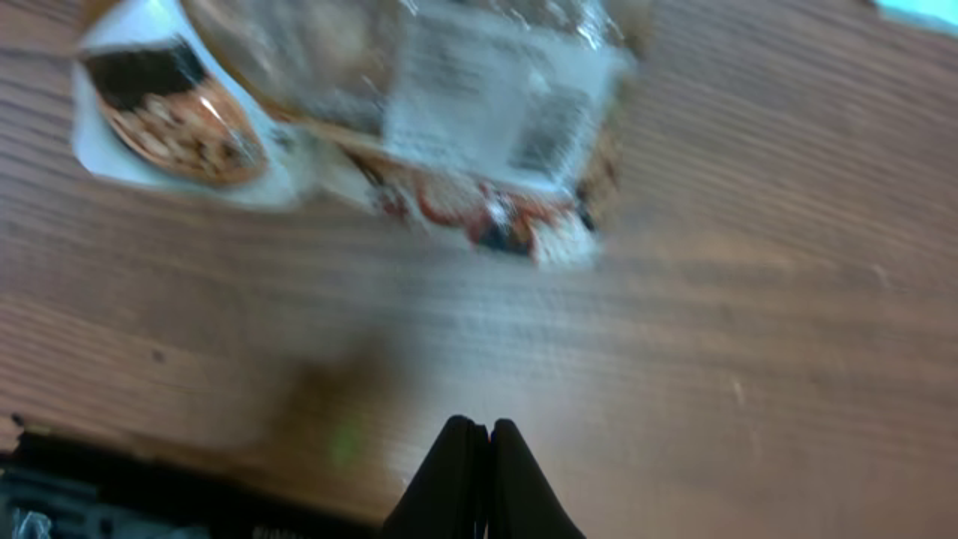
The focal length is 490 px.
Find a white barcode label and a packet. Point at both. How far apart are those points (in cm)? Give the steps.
White barcode label: at (500, 95), depth ≈ 11.2 cm
Packet: at (464, 92), depth ≈ 11.2 cm
Difference across the image ≈ 0.8 cm
Depth difference = 11.2 − 11.2 = 0.0 cm
Straight-line distance = √(difference across the image² + depth difference²) = √(0.8² + 0.0²) = 0.8 cm
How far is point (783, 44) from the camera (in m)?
0.134
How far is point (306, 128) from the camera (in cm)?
11.8
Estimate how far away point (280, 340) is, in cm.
20.2
